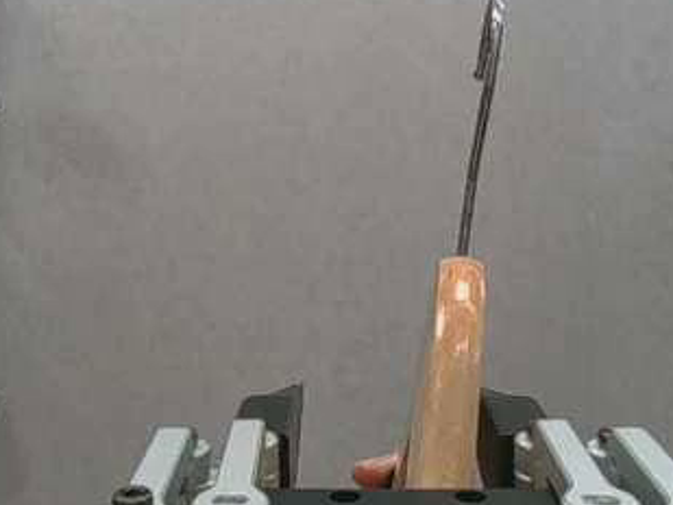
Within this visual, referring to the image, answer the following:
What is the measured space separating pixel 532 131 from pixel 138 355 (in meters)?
0.830

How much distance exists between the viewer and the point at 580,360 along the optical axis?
1500 mm

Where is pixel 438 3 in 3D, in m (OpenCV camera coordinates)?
(0.200, -0.487, 1.643)

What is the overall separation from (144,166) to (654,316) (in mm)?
967

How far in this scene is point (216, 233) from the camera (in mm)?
1566

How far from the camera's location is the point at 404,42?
1629mm

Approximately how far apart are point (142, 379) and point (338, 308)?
0.368 m

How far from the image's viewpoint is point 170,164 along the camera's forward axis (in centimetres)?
159.5

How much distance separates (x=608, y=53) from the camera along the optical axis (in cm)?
161.5

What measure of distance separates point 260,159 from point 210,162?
94 mm

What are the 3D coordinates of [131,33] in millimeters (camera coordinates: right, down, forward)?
(-399, -428, 1650)

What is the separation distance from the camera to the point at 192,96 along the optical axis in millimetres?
1620

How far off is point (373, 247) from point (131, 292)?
44.4 centimetres

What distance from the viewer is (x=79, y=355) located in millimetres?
1528

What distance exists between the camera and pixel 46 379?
1521 mm

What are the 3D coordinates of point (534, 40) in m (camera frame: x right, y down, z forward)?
(0.382, -0.410, 1.623)

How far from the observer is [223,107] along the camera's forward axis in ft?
5.295

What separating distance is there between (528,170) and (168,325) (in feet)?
2.339
